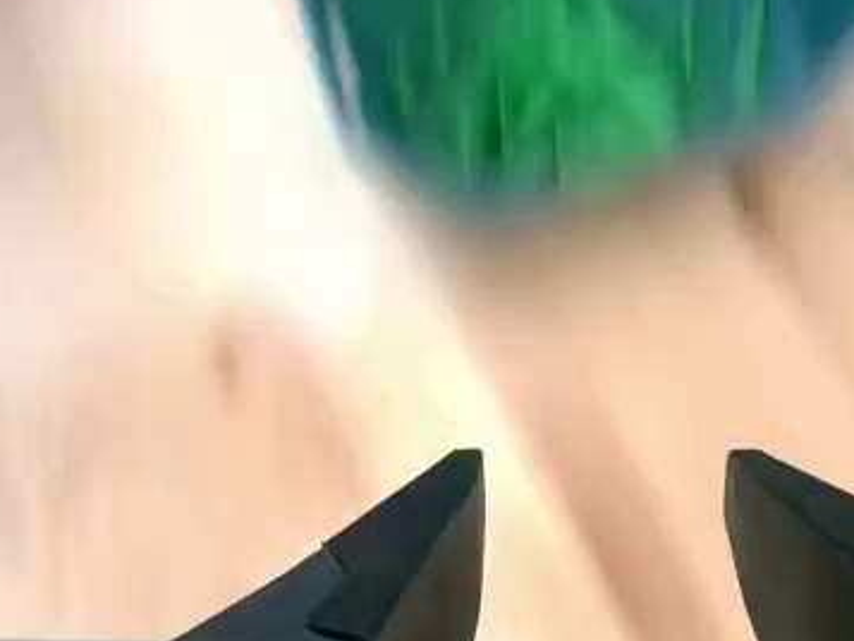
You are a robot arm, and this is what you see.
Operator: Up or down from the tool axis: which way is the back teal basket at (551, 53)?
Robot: up
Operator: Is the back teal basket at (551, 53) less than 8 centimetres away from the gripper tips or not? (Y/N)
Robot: N
